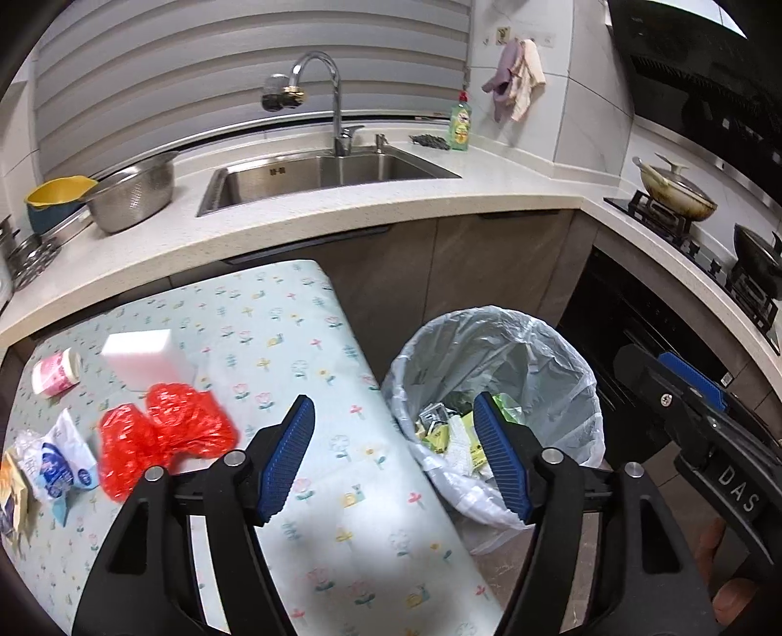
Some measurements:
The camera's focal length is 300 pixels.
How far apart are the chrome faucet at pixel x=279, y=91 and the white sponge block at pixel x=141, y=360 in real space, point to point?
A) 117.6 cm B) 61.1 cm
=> B
